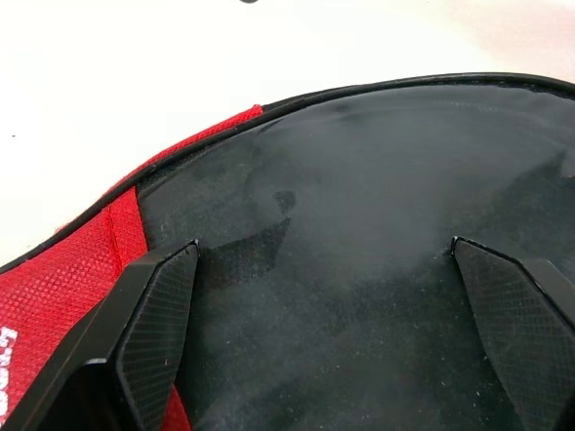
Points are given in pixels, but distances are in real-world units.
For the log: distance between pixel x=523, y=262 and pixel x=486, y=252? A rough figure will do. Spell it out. Ten millimetres.
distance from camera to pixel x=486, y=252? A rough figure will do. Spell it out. Eighty-six millimetres.
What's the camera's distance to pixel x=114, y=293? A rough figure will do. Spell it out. Sixty-nine millimetres.
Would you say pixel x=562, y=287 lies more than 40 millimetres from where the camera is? Yes.
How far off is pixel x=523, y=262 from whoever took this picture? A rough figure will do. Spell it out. Seventy-six millimetres.
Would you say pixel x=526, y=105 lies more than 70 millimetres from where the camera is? Yes.
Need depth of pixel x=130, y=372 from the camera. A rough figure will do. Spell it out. Sixty-one millimetres.
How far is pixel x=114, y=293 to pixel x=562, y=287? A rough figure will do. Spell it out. Eighty-two millimetres.
